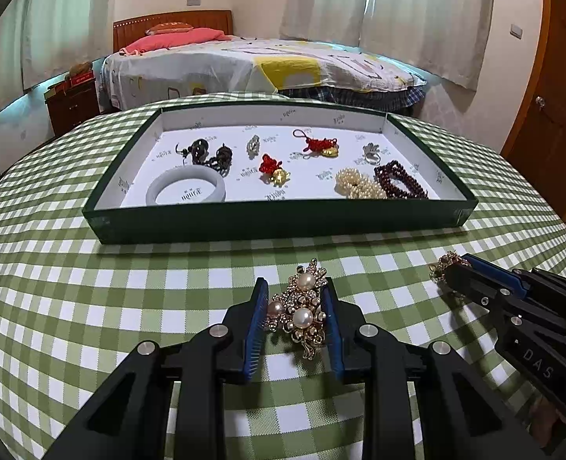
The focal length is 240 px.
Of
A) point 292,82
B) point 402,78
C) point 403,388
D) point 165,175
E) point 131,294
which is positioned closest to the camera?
point 403,388

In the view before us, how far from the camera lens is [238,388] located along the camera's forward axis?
0.325 feet

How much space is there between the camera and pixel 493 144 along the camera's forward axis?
3.564 ft

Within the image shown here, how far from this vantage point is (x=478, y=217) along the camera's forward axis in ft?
0.695

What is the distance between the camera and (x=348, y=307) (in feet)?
0.299

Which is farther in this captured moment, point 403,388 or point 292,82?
point 292,82

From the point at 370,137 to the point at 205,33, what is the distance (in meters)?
2.113

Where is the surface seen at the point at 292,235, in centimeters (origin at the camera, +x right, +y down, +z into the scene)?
(0.7, 0.4, 16.8)

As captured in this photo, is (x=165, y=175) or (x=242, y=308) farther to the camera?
(x=165, y=175)

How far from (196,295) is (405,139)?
303 mm

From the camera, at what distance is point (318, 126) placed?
1.030 ft

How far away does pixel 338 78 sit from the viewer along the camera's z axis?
0.635m

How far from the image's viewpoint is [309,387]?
0.102 meters

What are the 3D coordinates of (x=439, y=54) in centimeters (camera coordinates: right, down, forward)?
(99.8, -114.0, 99.9)

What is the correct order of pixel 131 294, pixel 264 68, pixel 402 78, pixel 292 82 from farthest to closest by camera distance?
pixel 402 78 > pixel 292 82 > pixel 264 68 > pixel 131 294

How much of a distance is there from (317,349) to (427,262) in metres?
0.112

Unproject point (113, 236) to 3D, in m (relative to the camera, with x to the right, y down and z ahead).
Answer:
(-0.123, 0.005, 0.144)

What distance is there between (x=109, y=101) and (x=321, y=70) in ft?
6.234

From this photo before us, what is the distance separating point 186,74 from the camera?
1.909 ft

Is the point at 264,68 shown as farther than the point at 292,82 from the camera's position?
No

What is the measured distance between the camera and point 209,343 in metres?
0.070

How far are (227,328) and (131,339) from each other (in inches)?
3.08

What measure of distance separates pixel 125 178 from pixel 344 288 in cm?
20.7
